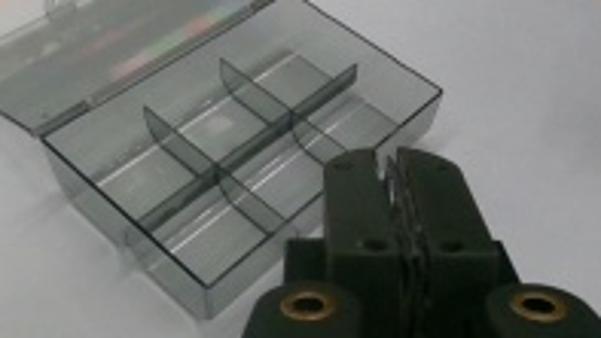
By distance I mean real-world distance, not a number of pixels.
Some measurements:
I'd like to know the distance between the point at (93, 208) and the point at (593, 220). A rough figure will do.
285 millimeters.
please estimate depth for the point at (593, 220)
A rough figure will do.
387 millimeters.
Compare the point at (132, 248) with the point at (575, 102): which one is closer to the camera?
The point at (132, 248).
